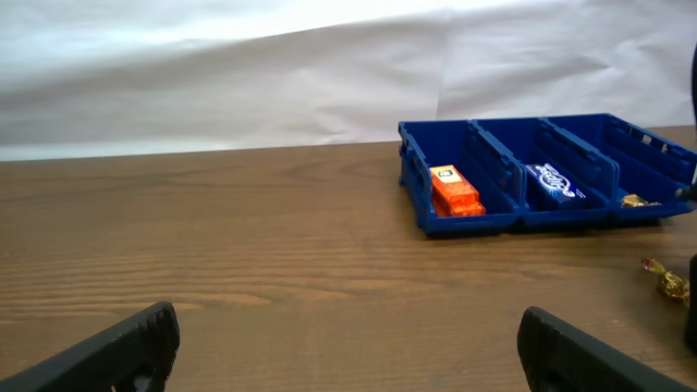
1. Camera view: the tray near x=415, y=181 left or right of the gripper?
right
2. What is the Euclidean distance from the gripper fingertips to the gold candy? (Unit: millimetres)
about 366 millimetres
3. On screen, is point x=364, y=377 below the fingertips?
yes
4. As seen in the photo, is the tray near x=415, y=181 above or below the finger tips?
above
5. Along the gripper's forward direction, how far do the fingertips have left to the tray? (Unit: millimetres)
about 310 millimetres
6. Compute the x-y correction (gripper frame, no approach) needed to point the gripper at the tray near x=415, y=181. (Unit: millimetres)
right 67 millimetres and down 94 millimetres
